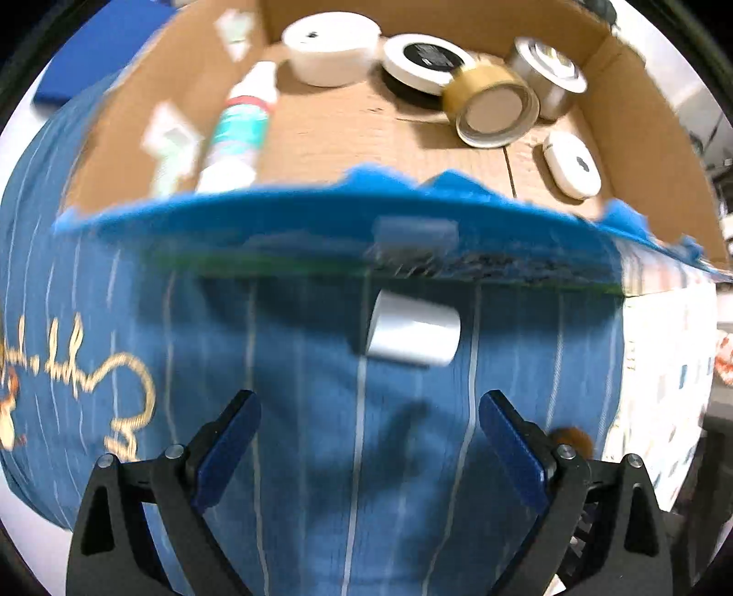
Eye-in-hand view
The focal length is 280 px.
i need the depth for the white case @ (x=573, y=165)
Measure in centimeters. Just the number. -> 13.9
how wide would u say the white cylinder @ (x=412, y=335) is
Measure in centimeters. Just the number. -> 4.5
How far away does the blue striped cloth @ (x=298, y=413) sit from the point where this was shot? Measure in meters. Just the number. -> 0.150
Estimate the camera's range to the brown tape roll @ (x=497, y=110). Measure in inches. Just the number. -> 5.1
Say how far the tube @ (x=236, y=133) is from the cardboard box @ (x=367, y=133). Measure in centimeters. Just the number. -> 8.4
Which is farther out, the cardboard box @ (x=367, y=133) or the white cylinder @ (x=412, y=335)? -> cardboard box
